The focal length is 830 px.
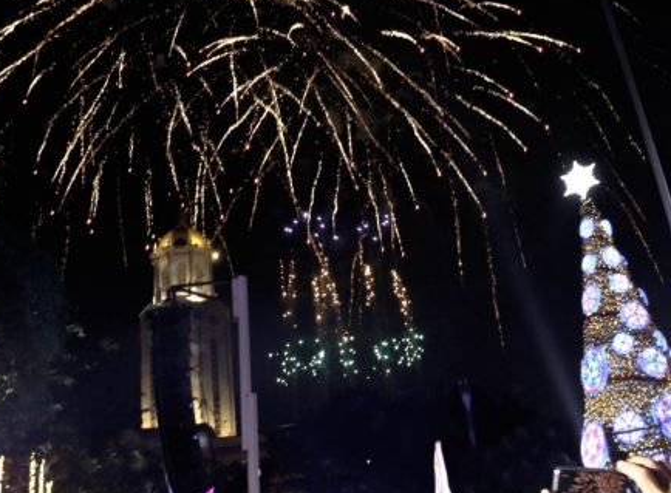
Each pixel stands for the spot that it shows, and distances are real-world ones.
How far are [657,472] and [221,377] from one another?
6888 centimetres

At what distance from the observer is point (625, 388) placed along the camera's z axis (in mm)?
15850

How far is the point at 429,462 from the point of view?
34.8 meters

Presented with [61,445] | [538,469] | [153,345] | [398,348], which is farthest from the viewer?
[398,348]

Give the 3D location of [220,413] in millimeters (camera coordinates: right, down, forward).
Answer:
(-8927, 13060, 67980)

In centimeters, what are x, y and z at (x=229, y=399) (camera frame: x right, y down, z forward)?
(-842, 1229, 6964)

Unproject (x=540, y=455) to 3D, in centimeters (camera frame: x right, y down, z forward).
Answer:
(792, 802, 3218)

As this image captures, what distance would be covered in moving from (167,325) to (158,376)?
859 millimetres

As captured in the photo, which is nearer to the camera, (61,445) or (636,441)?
(636,441)

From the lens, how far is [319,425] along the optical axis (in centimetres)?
3743

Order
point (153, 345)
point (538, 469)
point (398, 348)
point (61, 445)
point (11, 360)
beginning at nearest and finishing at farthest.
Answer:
point (153, 345)
point (11, 360)
point (61, 445)
point (538, 469)
point (398, 348)

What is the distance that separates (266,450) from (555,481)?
3917 cm

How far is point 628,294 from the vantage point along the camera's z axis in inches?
636

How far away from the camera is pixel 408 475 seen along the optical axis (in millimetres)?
34830

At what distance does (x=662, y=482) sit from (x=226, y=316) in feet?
228

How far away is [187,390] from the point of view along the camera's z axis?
1301cm

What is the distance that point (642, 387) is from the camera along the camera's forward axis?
1577cm

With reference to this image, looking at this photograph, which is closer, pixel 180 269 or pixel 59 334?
pixel 59 334

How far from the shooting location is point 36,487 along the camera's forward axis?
944 inches

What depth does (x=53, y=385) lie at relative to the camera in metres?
21.5

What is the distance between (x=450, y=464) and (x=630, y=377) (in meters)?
19.1

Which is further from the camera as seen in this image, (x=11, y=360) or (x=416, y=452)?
(x=416, y=452)

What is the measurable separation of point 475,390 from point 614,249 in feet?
71.3
